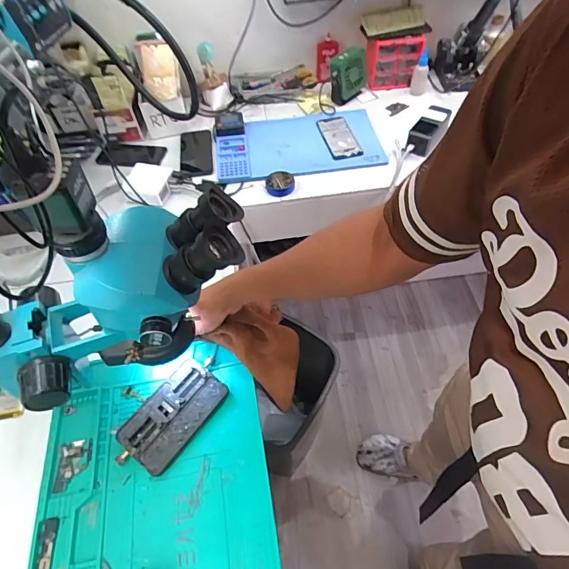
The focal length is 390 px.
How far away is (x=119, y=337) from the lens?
450 millimetres

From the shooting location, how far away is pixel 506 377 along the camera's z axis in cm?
32.2

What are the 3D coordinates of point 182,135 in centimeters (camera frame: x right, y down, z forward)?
(-24.7, -36.2, 95.8)

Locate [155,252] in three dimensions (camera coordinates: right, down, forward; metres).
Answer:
(-0.131, -0.033, 0.399)

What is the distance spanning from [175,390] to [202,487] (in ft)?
0.446

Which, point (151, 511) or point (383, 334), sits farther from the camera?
point (383, 334)

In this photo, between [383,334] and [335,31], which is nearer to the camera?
[335,31]

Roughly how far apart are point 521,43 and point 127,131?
868 millimetres

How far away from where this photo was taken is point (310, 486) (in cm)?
120.9

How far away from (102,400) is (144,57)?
716 mm

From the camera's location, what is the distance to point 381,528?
114.9cm

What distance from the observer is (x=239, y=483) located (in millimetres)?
522

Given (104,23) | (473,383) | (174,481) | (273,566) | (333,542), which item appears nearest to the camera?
(473,383)

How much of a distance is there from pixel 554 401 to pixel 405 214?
0.198 meters

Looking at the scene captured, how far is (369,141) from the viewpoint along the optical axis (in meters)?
0.908

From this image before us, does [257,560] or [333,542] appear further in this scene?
[333,542]

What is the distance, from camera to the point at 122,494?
51.7 centimetres

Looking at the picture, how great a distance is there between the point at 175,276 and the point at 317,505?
1.053 metres

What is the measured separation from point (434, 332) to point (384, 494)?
59.1cm

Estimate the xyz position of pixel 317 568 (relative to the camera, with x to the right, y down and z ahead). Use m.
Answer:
(0.091, 0.776, 1.079)

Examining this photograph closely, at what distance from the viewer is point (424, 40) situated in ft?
3.206

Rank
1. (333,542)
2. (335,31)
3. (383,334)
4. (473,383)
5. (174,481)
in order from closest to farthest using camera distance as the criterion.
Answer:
(473,383), (174,481), (335,31), (333,542), (383,334)

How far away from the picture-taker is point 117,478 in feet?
1.724
